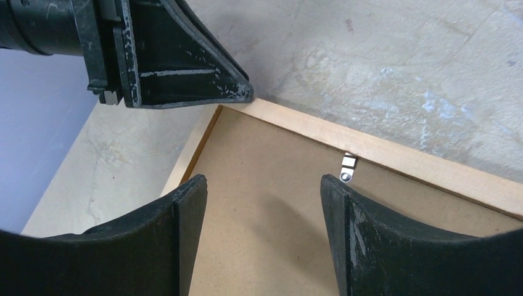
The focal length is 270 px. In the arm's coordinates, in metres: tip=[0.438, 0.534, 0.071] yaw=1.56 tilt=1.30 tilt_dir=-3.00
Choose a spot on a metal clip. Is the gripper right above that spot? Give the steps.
Metal clip: pixel (349, 158)
Going straight down, the gripper lands at: (294, 194)
Error right in the picture ≈ 0.041 m
Error up in the picture ≈ 0.017 m
Picture right, in the arm's axes = (cos(yaw), sin(yaw)) = (cos(1.56), sin(1.56)) = (0.011, 1.000)
Picture up, in the arm's axes = (-sin(yaw), cos(yaw)) = (-1.000, 0.011)
Move = error right × picture right + error up × picture up = 0.041 × (0.011, 1.000) + 0.017 × (-1.000, 0.011) = (-0.017, 0.041) m
Goal = tip + move = (0.438, 0.534) + (-0.017, 0.041) = (0.421, 0.575) m
Length of the move = √((-0.017)² + 0.041²) = 0.044 m
Lined up (within 0.02 m)? 0.044 ≥ 0.02, so no
